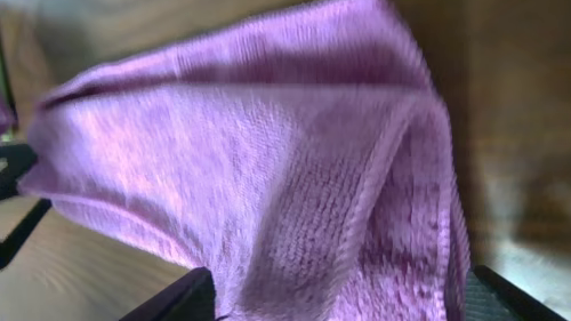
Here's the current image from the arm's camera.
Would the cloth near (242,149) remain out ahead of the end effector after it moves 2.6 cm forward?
yes
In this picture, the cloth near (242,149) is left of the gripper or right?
left
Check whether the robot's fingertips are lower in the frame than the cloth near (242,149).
yes
